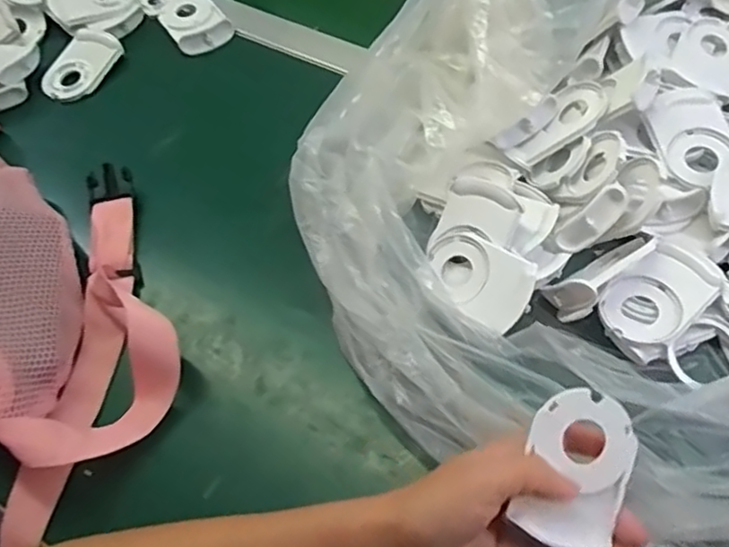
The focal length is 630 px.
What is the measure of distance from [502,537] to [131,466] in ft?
0.787

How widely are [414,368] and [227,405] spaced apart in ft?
0.439

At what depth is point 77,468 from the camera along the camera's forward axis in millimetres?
404

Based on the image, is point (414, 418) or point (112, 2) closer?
point (414, 418)

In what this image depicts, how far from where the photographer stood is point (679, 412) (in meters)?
0.342

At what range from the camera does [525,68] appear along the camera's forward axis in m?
0.484

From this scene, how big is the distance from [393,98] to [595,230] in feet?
0.614

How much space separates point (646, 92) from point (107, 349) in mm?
435

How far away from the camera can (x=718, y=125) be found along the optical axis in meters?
0.458

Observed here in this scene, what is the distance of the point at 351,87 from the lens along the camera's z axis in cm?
52.2

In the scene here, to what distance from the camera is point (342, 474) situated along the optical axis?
0.397 metres

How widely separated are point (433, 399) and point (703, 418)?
0.503 feet

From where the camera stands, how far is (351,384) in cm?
42.6

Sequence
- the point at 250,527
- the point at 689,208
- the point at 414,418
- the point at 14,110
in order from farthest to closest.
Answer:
the point at 14,110, the point at 689,208, the point at 414,418, the point at 250,527

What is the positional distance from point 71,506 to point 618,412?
332 mm

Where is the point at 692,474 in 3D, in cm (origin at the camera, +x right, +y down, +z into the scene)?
(18.3, 11.2, 33.9)

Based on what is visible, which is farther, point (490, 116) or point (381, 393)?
point (490, 116)

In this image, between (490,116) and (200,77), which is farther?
(200,77)

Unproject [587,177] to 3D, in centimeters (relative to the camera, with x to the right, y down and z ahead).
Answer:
(16.8, -7.2, 46.5)

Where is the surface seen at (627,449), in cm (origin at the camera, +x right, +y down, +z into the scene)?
(14.0, 9.4, 32.5)

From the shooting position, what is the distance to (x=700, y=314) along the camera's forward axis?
1.329ft

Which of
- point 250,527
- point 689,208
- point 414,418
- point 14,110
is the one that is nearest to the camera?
point 250,527

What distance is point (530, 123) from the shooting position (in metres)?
0.489
